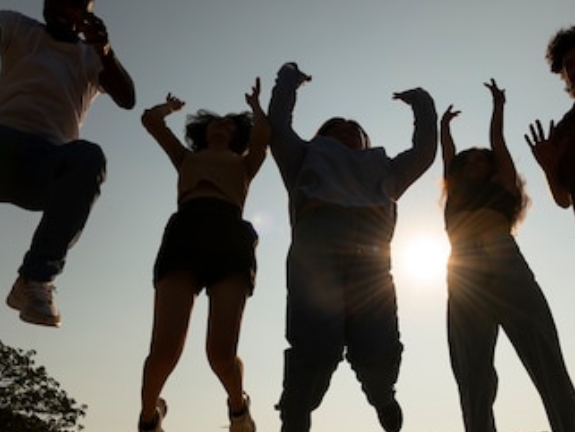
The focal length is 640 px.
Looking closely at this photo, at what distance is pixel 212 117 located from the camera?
5327 millimetres

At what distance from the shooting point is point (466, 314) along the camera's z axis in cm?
409

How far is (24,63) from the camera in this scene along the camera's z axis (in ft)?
13.5

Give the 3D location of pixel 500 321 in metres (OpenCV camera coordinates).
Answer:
(1.38, 0.69, 4.00)

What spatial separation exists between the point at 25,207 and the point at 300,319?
70.7 inches

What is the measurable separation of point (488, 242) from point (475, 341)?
67 cm

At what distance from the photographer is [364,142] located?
5.10 meters

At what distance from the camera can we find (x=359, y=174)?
4.54 metres

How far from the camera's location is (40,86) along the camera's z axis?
158 inches

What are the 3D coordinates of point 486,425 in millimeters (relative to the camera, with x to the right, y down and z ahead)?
(1280, 1347, 3947)

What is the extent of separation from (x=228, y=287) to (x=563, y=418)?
2262mm

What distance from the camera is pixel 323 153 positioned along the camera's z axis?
4.61m

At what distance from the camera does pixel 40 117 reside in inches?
155

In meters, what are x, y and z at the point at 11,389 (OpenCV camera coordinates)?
(-12.59, 8.03, 30.20)

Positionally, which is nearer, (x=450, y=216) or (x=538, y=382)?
(x=538, y=382)

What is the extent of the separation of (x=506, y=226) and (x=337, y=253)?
1.22m

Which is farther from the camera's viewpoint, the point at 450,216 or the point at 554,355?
the point at 450,216

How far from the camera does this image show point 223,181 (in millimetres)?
4590

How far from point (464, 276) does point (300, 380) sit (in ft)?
4.25

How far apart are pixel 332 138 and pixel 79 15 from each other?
1.92m

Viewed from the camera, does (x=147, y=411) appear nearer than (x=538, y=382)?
No
